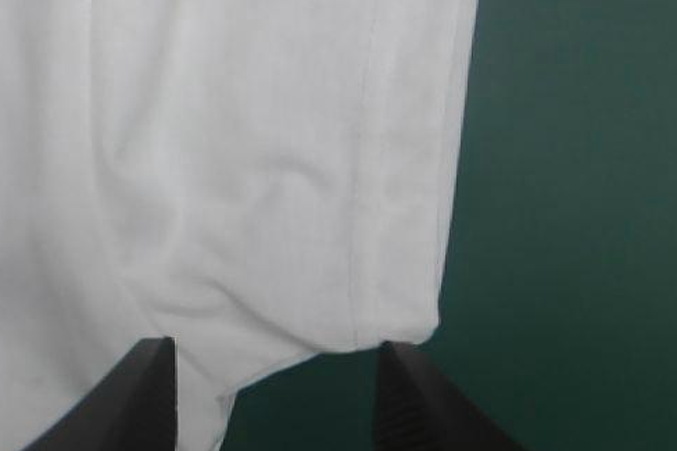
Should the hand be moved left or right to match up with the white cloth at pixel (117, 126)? left
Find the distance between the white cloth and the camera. about 186mm
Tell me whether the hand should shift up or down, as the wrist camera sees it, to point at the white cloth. up
